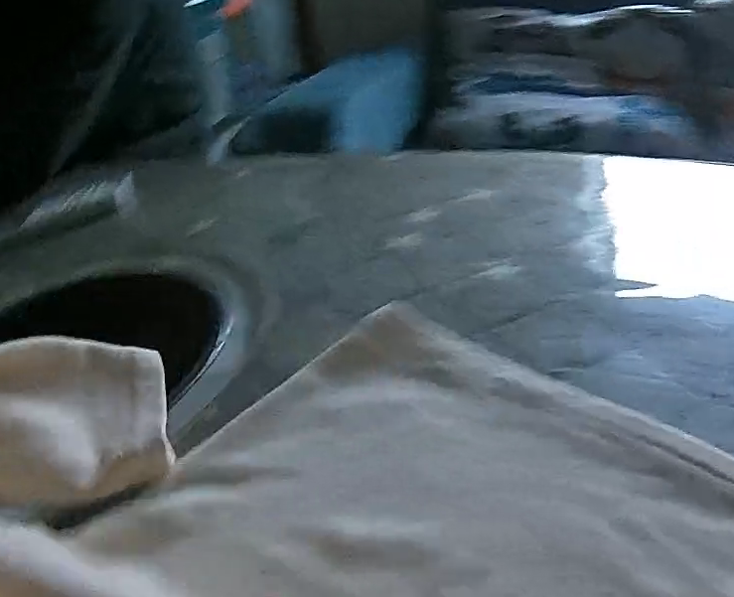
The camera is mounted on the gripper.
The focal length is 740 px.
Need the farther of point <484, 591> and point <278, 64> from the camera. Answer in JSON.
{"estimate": "point <278, 64>"}
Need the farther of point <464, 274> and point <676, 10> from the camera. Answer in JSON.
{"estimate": "point <676, 10>"}
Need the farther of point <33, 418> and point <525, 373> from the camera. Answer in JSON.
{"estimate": "point <525, 373>"}
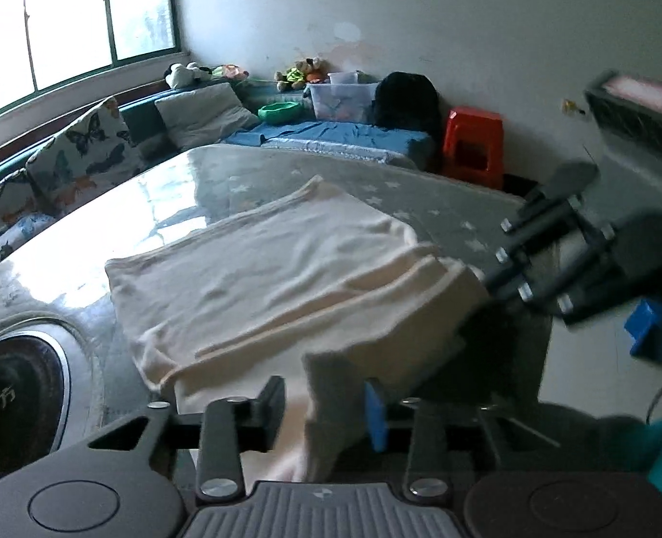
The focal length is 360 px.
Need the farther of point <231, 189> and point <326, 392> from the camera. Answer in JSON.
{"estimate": "point <231, 189>"}
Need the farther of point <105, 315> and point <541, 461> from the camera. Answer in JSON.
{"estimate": "point <105, 315>"}
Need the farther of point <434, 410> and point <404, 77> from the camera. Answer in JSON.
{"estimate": "point <404, 77>"}
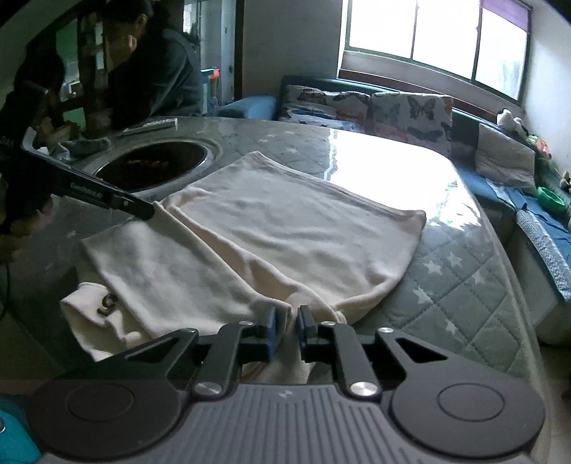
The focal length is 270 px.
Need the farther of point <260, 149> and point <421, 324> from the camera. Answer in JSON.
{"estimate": "point <260, 149>"}
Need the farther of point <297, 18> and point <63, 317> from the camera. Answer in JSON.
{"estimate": "point <297, 18>"}
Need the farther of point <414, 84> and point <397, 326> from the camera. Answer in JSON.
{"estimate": "point <414, 84>"}
